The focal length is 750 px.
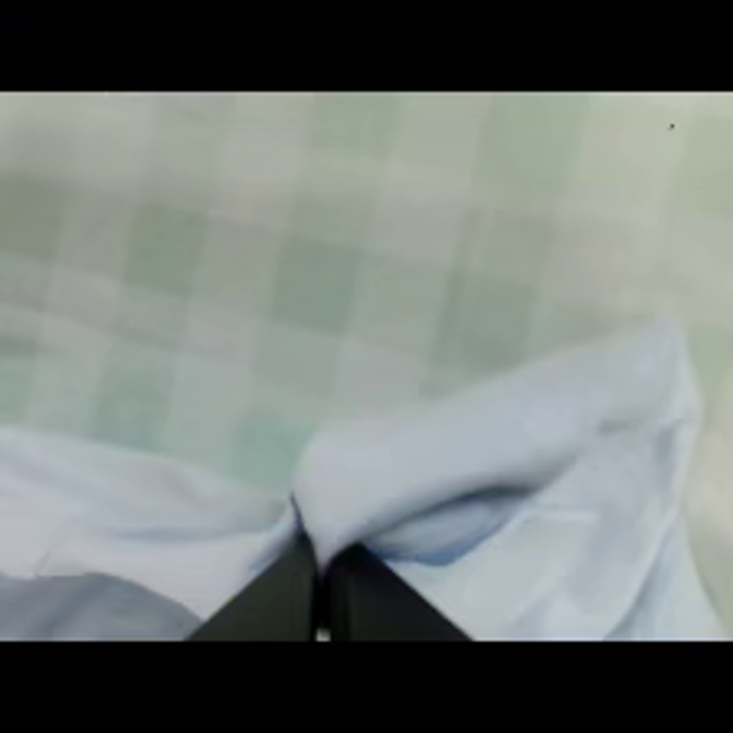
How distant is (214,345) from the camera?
1.209 ft

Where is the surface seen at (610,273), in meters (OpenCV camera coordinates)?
(0.122, -0.056, 0.314)

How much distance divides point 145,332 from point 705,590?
0.914 feet

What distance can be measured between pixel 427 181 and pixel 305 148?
59mm

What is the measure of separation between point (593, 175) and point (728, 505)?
5.78 inches

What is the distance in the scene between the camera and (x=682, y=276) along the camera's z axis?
0.304m

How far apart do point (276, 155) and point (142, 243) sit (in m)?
0.080

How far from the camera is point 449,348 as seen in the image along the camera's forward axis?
33.7 cm

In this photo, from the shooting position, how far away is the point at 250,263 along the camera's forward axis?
0.360m

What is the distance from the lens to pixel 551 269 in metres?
0.322

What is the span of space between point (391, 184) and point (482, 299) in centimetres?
6.6

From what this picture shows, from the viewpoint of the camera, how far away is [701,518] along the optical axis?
0.310 metres

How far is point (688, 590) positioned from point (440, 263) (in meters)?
0.171

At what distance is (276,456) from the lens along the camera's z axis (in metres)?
0.364

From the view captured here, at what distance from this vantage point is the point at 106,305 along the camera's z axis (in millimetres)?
382

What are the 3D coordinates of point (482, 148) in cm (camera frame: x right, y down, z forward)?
(7.1, -11.2, 32.3)

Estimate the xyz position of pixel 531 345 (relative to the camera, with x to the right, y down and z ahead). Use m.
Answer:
(0.093, -0.027, 0.327)

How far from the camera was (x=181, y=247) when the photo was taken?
36.8 centimetres
